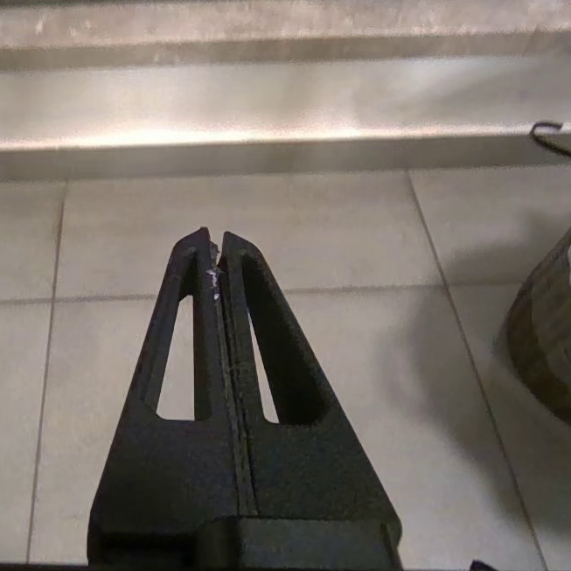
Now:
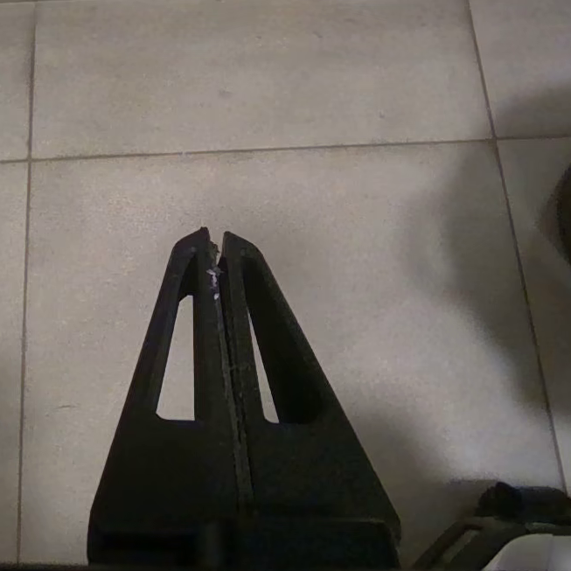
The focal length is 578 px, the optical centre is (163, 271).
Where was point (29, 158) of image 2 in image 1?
[53, 298]
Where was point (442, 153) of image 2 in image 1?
[403, 296]
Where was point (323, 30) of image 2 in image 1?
[296, 203]
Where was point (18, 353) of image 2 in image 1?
[32, 465]
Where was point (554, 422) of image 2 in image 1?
[536, 534]
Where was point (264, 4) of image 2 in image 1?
[248, 184]
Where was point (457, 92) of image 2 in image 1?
[410, 248]
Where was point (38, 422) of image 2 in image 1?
[45, 532]
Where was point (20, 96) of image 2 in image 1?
[49, 250]
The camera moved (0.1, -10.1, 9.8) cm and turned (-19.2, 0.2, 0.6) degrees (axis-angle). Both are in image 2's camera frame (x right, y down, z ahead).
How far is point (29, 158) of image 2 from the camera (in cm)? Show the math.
Same point in image 1: (53, 298)
Lens distortion: small
Corrected for the turn = (53, 298) rotated by (19.2, -0.2, -0.6) degrees = (46, 101)
Shift in y = 101 - 158 = -57 px
Pixels from centre = 101 - 271 = -170 px
Depth = (focal length * move down - pixels from centre * move ahead) / shift = (578 * (-10.1) - (-170) * 9.8) / (-57) = (-5837.8 - (-1666)) / (-57) = -4171.8 / (-57) = 73.2 cm
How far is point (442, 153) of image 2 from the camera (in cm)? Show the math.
Same point in image 1: (403, 296)
Lens distortion: small
Corrected for the turn = (403, 296) rotated by (19.2, -0.2, -0.6) degrees = (410, 95)
Shift in y = 95 - 153 = -58 px
Pixels from centre = 95 - 271 = -176 px
Depth = (focal length * move down - pixels from centre * move ahead) / shift = (578 * (-10.1) - (-176) * 9.8) / (-58) = (-5837.8 - (-1724.8)) / (-58) = -4113 / (-58) = 70.9 cm
